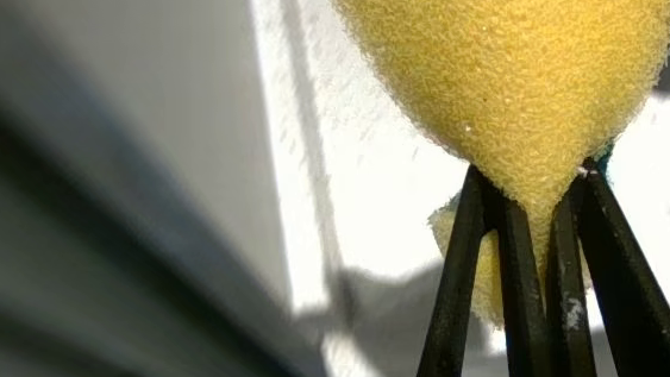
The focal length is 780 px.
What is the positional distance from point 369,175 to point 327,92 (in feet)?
0.163

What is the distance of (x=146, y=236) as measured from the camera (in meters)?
0.215

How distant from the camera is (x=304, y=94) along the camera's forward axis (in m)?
0.354

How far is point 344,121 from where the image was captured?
369 millimetres

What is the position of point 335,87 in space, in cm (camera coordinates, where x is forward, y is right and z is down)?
(37.7, 0.1, -4.8)

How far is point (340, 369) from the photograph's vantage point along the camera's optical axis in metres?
0.317

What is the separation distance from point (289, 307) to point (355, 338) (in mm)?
43

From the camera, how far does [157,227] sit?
0.217 metres

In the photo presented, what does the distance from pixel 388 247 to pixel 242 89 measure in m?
0.091

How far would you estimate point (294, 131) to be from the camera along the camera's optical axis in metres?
0.336

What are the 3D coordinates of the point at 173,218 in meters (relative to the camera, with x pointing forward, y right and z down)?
(0.217, -0.042, 0.008)

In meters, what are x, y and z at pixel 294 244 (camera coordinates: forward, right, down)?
(0.313, -0.015, 0.022)

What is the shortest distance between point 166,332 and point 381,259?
10.8 centimetres

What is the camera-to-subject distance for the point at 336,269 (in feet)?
1.073

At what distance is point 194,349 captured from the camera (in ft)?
0.901

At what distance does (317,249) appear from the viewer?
0.313m

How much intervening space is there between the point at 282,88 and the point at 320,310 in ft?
0.327
